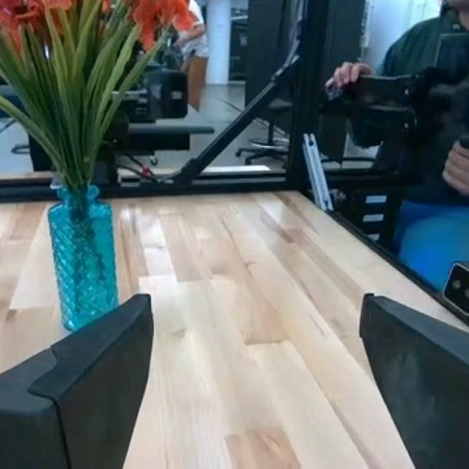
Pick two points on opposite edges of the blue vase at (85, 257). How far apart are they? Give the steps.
True span ≈ 5.3 cm
Edges: (54, 261), (115, 255)
Span in the image = √((115 - 54)² + (261 - 255)²) = 61 px
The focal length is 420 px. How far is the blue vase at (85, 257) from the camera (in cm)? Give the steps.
Distance = focal length · true span / span in the image = 420 · 5.3 / 61 = 36.5 cm
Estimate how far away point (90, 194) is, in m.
0.36
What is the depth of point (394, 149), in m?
0.87
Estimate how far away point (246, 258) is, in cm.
54.5
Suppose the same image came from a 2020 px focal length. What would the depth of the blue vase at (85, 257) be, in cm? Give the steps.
Distance = focal length · true span / span in the image = 2020 · 5.3 / 61 = 175.5 cm
